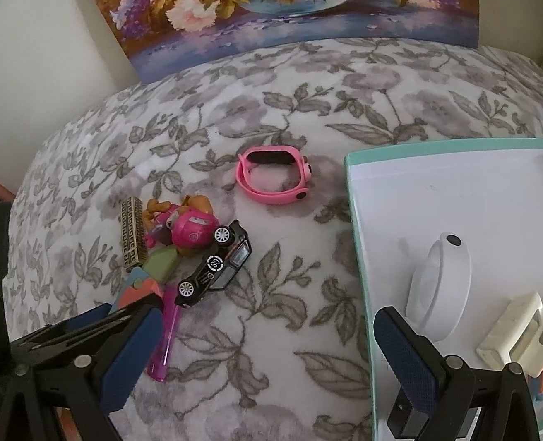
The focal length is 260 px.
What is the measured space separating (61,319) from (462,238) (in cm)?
41.9

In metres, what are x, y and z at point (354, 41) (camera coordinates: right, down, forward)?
(0.119, -0.259, 0.284)

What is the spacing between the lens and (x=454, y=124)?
0.620ft

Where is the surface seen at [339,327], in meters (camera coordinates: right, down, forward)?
(0.044, 0.069, 0.151)

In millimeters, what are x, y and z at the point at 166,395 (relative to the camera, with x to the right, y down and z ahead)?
(-84, 139, 155)

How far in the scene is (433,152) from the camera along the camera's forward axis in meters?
0.16

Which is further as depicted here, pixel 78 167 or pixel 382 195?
pixel 78 167

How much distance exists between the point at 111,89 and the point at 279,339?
24.56 inches

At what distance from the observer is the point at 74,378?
49 millimetres

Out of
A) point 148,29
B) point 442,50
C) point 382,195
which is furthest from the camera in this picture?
point 148,29

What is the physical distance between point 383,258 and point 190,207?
144mm

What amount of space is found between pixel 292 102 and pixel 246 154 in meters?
0.09

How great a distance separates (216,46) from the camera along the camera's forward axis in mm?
328

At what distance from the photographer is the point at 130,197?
0.776ft

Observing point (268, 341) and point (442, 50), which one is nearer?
point (268, 341)

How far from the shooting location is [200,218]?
181mm

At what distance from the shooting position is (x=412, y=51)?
0.25m

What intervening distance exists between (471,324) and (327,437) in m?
0.12

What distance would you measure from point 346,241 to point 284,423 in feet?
0.44

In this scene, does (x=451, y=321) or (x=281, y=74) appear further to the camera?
(x=281, y=74)

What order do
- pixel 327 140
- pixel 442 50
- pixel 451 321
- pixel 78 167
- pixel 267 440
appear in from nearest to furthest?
pixel 451 321
pixel 267 440
pixel 327 140
pixel 442 50
pixel 78 167

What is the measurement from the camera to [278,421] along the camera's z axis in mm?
131

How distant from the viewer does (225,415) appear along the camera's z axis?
0.459ft
